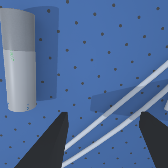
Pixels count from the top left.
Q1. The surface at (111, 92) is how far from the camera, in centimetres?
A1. 11.8 centimetres

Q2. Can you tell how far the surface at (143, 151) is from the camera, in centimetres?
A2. 13.9 centimetres

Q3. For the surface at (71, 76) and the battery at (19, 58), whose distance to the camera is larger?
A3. the surface at (71, 76)

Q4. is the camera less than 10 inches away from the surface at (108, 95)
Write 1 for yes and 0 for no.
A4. 1

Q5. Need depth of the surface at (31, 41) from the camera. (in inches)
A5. 3.6 inches

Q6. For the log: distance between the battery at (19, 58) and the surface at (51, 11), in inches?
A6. 1.7 inches

